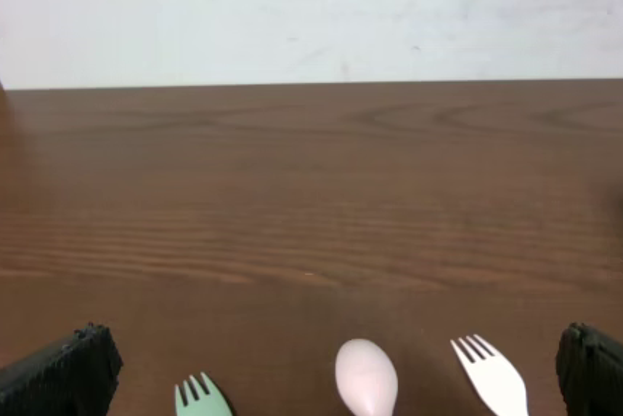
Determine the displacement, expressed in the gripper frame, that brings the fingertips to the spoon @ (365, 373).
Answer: right by 1.9 cm, down by 13.6 cm, forward by 11.7 cm
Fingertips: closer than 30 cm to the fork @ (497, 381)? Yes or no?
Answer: yes
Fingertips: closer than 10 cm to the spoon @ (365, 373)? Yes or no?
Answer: no
